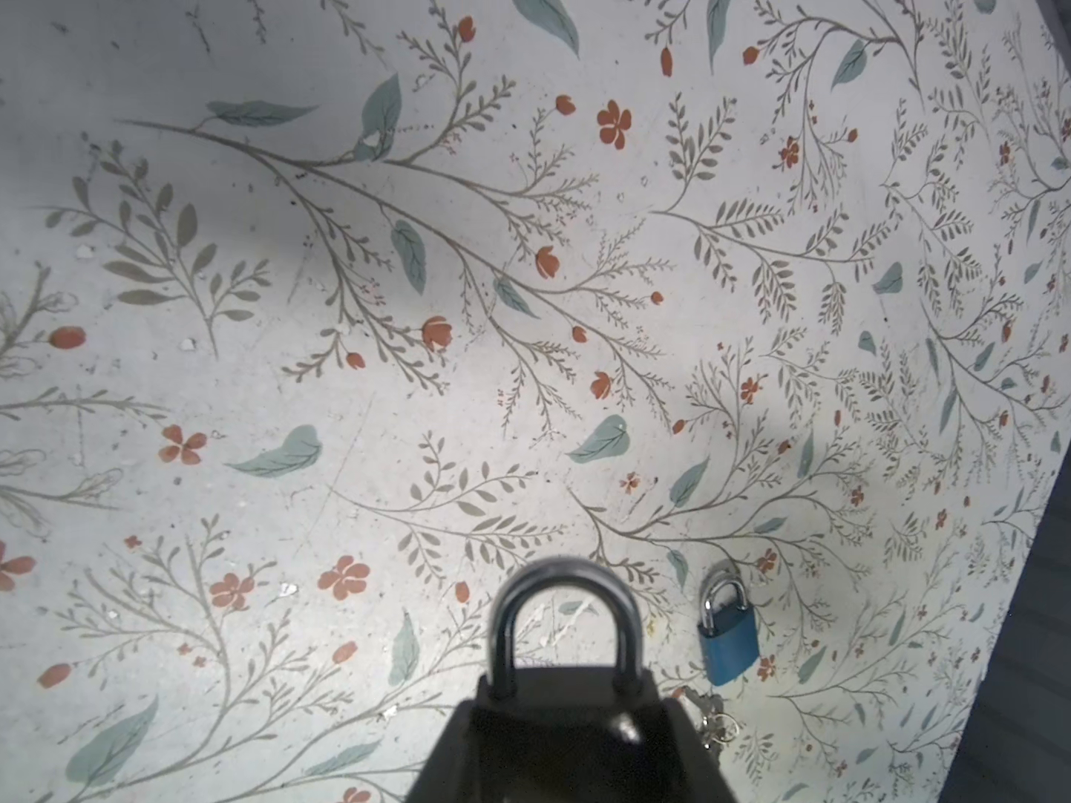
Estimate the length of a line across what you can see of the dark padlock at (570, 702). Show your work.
Physical size ~ 3.2 cm
Opposite edges: (475, 704), (659, 701)
Size in pixels = sqrt((659 - 475)**2 + (704 - 701)**2) = 184 px
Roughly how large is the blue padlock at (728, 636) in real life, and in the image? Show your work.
Physical size ~ 6.0 cm
Opposite edges: (717, 571), (736, 676)
Size in pixels = sqrt((736 - 717)**2 + (676 - 571)**2) = 107 px
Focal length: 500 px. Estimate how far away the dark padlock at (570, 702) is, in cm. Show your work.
Depth = focal length * physical size / size in pixels = 500 * 3.2 / 184 = 8.7 cm
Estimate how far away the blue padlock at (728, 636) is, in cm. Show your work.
Depth = focal length * physical size / size in pixels = 500 * 6.0 / 107 = 28.0 cm
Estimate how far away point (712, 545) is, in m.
0.285
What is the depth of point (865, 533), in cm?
36.0
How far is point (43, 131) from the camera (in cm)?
13.0
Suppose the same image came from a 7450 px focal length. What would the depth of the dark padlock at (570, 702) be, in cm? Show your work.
Depth = focal length * physical size / size in pixels = 7450 * 3.2 / 184 = 129.6 cm
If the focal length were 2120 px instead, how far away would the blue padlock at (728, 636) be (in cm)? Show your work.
Depth = focal length * physical size / size in pixels = 2120 * 6.0 / 107 = 118.9 cm
